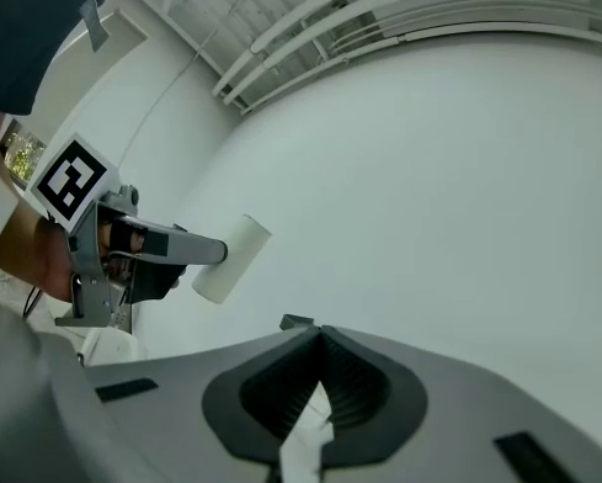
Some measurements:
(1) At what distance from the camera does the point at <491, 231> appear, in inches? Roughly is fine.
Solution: It's 9in away.
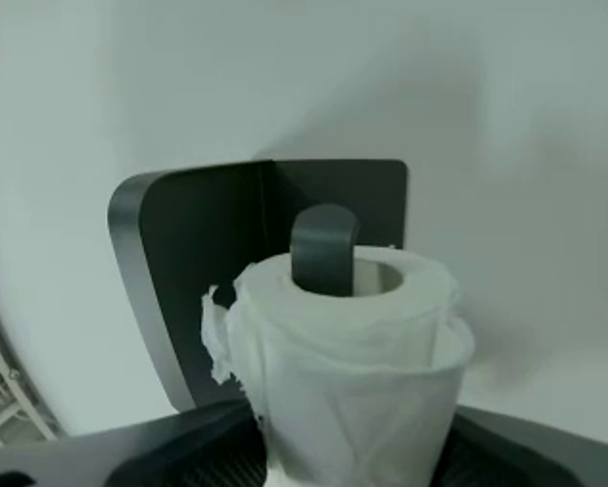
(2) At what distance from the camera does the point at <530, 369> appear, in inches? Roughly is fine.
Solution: It's 6in away.
